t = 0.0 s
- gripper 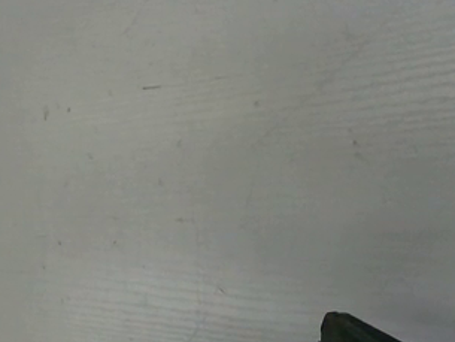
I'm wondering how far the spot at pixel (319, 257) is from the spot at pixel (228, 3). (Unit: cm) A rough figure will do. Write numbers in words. eleven centimetres
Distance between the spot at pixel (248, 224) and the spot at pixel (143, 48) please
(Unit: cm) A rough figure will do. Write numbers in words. nine centimetres
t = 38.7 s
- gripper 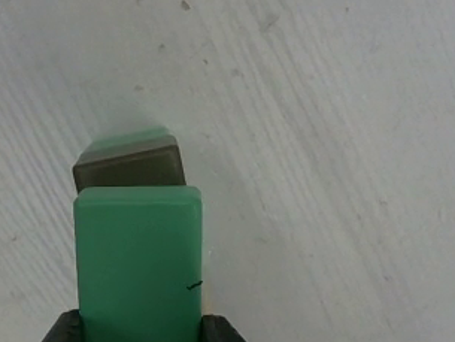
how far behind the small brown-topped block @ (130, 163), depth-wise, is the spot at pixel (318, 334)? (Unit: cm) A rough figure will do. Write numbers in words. eight centimetres
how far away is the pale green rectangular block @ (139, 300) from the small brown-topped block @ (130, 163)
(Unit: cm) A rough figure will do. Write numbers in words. four centimetres
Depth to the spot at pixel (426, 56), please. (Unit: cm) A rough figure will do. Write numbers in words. twenty-two centimetres
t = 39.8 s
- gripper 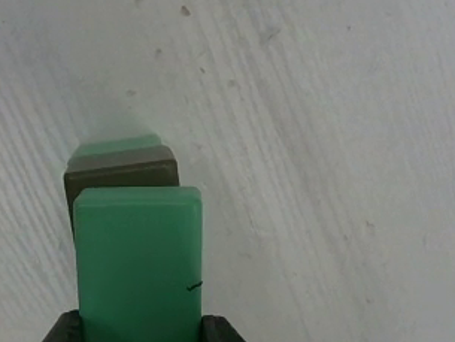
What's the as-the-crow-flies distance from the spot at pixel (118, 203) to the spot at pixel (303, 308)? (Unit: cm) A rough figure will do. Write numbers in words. twelve centimetres
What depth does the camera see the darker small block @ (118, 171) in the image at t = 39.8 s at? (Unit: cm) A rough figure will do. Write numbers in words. fifteen centimetres
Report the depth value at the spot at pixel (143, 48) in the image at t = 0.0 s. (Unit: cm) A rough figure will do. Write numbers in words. twenty-eight centimetres
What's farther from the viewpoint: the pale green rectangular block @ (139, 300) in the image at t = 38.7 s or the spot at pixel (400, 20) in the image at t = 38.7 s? the spot at pixel (400, 20) in the image at t = 38.7 s
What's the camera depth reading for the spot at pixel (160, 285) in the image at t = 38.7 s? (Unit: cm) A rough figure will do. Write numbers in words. fourteen centimetres
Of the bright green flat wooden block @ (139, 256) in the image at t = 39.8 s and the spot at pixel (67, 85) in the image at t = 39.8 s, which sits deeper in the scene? the spot at pixel (67, 85) in the image at t = 39.8 s
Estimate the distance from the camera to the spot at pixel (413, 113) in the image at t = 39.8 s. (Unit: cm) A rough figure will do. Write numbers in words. twenty-two centimetres
